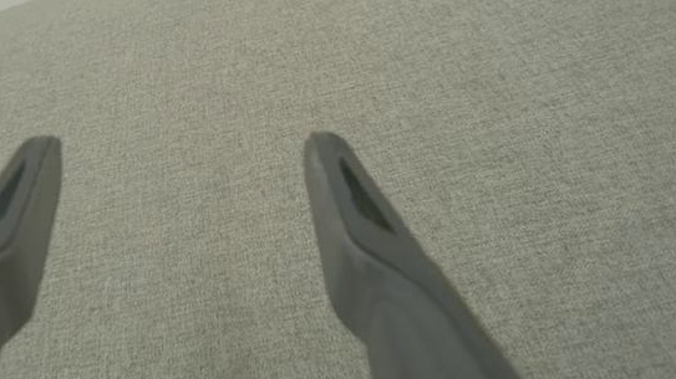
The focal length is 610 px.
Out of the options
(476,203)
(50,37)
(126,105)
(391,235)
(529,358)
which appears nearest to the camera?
(391,235)

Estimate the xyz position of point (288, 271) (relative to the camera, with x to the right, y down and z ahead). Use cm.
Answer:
(-1.7, 2.7, 20.2)

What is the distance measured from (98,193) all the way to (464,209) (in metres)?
0.140

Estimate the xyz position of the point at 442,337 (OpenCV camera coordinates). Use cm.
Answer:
(1.1, 1.7, 7.5)

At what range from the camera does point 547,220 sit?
0.661ft

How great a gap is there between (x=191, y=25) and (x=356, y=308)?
265mm

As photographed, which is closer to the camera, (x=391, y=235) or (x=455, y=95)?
(x=391, y=235)

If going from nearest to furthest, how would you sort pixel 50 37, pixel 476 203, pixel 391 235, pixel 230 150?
pixel 391 235, pixel 476 203, pixel 230 150, pixel 50 37

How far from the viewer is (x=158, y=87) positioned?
0.279 metres

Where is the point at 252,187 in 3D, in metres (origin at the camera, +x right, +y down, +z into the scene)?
(-0.032, -0.001, 0.226)

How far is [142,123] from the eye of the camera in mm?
262

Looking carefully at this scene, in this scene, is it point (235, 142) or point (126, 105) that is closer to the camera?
point (235, 142)

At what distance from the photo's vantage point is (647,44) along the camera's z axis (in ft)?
0.790

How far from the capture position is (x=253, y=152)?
238mm

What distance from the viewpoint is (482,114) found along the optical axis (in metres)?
0.231

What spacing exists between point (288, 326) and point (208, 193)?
2.49 inches

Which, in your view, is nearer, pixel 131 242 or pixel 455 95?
pixel 131 242

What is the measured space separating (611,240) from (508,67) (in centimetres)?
8.0

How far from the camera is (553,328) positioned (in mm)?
182

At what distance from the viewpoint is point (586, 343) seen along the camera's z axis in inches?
7.04

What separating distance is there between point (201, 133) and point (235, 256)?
66 millimetres

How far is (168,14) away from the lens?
33.4 cm

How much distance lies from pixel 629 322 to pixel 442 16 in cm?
14.6
